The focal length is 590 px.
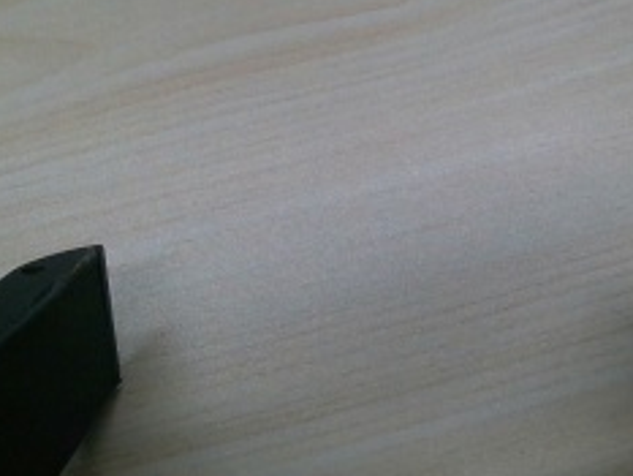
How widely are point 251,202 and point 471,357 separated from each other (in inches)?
1.97

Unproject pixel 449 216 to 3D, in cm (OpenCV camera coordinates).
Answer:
(2.6, -0.4, 11.2)

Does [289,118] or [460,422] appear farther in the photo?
[289,118]

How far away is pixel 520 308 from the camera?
10.3 centimetres

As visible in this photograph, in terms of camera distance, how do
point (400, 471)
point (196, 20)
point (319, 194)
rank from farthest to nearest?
point (196, 20) → point (319, 194) → point (400, 471)

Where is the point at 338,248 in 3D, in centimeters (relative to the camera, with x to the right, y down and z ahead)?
(0.4, 0.2, 11.0)

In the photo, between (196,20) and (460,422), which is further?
(196,20)

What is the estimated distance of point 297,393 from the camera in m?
0.099

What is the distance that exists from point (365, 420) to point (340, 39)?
0.082 m

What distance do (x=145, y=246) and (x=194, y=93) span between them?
0.036 m

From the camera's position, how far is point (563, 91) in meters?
0.123

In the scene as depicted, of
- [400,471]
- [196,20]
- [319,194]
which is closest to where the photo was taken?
[400,471]

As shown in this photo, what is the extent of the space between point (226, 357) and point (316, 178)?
39mm

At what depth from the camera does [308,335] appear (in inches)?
4.06

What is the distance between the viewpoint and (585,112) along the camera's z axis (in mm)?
120

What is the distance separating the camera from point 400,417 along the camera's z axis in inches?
3.80

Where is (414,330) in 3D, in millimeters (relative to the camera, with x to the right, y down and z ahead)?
(17, 16, 103)

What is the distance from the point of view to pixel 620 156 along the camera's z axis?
0.115 metres

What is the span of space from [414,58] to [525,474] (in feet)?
0.282

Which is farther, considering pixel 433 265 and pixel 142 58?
pixel 142 58

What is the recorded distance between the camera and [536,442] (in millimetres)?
94

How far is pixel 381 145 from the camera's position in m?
0.119

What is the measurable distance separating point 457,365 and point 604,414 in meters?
0.025
